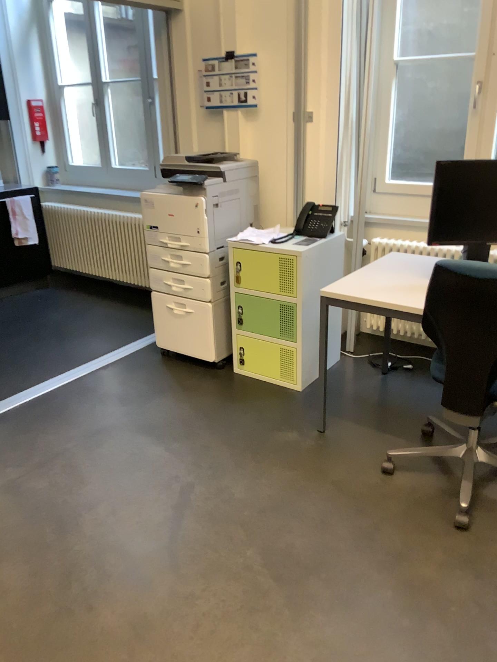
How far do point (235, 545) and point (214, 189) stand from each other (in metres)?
1.89

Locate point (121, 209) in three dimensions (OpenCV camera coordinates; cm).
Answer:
(-106, -97, 465)

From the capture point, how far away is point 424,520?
2088mm

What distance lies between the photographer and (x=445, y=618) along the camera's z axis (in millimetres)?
1693

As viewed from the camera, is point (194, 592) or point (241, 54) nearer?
point (194, 592)

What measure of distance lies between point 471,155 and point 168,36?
6.77ft

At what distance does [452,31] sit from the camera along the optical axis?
9.98ft

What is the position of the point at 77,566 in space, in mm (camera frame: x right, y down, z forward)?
(-593, 848, 1917)

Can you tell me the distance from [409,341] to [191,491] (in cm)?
196

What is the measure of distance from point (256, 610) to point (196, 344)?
1854 mm

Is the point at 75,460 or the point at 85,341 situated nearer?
the point at 75,460

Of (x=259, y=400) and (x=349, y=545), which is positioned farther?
(x=259, y=400)

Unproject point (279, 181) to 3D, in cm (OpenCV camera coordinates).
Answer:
(20, -87, 334)

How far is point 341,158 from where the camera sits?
319 cm

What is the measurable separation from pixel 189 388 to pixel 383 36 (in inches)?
93.7

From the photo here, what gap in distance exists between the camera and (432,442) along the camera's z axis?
247 cm

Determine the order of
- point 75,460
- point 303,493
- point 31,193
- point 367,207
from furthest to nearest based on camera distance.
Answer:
point 31,193, point 367,207, point 75,460, point 303,493

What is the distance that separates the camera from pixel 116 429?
2766 millimetres

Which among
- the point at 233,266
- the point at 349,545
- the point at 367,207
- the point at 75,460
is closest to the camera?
the point at 349,545

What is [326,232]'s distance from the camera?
3.06 metres

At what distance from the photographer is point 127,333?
3932 mm

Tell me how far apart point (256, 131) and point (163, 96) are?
0.79 meters

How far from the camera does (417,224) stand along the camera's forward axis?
3422mm
